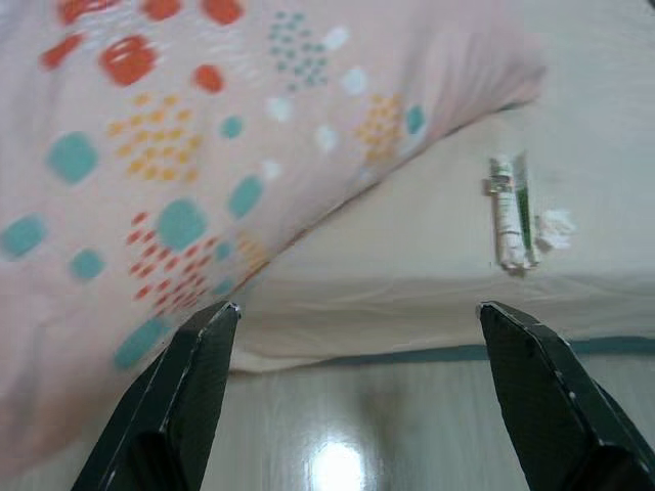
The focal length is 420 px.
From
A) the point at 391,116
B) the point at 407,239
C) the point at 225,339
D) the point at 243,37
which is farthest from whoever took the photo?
the point at 407,239

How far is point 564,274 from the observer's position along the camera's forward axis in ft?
1.299

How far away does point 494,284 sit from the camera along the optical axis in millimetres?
396

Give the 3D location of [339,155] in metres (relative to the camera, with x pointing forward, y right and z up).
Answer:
(0.310, 0.009, 0.063)

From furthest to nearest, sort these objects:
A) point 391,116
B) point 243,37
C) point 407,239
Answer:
point 407,239 > point 391,116 > point 243,37

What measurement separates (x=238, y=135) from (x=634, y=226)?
1.331 ft

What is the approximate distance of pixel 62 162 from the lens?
224 mm

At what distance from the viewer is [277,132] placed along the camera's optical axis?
279mm

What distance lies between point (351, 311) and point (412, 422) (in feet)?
1.423

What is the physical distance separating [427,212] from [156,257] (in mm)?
259

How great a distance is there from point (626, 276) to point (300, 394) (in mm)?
524

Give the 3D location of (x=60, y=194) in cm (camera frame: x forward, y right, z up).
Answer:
(22.0, -14.2, 2.4)

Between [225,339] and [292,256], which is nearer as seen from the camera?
[225,339]

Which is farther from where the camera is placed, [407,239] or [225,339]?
[407,239]

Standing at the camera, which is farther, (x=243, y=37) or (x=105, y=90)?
(x=243, y=37)

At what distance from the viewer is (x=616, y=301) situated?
0.436 metres

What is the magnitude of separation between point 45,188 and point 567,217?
0.436 metres

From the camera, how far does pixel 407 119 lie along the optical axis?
13.50 inches

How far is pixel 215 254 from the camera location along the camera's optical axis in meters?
0.262

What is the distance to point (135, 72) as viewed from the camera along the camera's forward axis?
248mm

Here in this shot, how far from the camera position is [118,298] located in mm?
227

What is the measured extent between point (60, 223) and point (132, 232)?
0.035 metres

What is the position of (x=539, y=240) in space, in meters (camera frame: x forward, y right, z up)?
(0.395, 0.205, 0.000)
